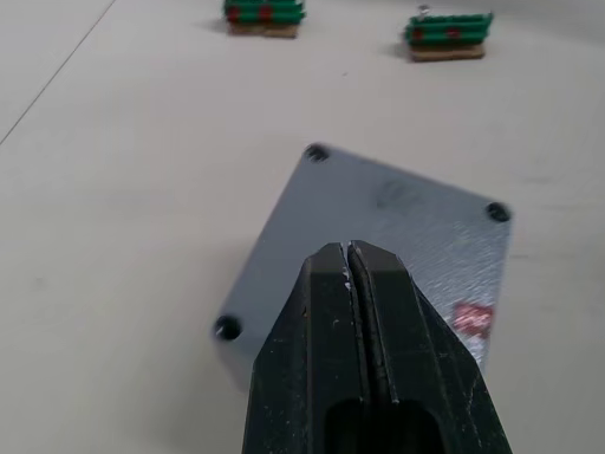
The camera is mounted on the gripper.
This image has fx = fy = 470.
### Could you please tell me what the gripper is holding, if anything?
Nothing that can be seen

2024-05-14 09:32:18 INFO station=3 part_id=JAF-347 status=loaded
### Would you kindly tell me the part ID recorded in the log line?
JAF-347

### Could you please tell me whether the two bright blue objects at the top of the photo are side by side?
The two objects at the top are side by side, but they are mainly green rather than blue.

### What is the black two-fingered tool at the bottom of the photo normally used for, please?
Grasping and holding objects

### how far away is the spot at (342,356) from the camera in this shot
around 62 millimeters

### Is the spot @ (397,232) nearer than 70 millimeters to the camera or not?
no

